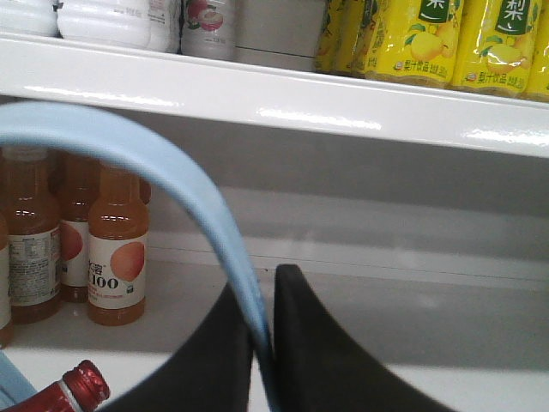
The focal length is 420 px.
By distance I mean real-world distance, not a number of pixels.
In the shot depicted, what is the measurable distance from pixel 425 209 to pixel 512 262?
180mm

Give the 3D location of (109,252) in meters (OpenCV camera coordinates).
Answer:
(-0.152, 0.066, 0.427)

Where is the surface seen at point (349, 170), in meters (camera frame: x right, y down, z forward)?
(0.124, -0.023, 0.590)

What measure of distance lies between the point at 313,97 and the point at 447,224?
0.49m

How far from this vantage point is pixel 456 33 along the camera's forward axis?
11.08 inches

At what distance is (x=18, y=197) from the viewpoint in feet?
1.35

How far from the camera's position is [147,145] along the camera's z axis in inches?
3.49

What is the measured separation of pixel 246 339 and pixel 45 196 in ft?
1.35

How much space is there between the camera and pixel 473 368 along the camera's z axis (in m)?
0.48

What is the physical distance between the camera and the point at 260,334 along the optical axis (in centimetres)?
9.1

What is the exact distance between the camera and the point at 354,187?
1.964ft

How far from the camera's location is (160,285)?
1.798ft

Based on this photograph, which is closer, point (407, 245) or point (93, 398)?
point (93, 398)

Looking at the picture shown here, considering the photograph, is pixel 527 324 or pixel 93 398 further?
pixel 527 324

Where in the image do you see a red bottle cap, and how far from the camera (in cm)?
(87,387), 28.1 cm

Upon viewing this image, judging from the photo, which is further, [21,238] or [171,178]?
[21,238]

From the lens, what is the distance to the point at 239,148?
57.2 centimetres
